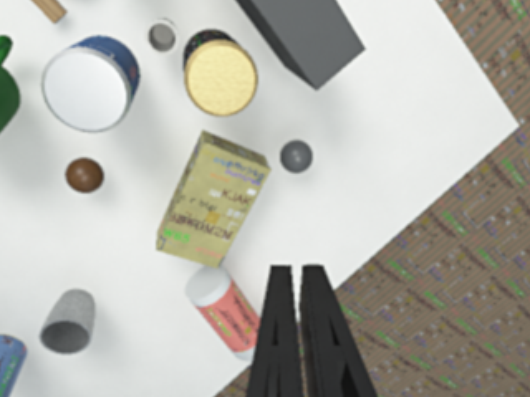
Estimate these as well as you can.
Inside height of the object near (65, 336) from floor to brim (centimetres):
6 centimetres
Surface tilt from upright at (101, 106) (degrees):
90°
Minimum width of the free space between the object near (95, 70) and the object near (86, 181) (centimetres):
6 centimetres
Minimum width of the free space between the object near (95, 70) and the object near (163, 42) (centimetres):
2 centimetres
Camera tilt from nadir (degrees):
29°
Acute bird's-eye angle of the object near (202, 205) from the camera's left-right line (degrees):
63°
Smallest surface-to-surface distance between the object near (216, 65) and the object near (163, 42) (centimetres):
1 centimetre
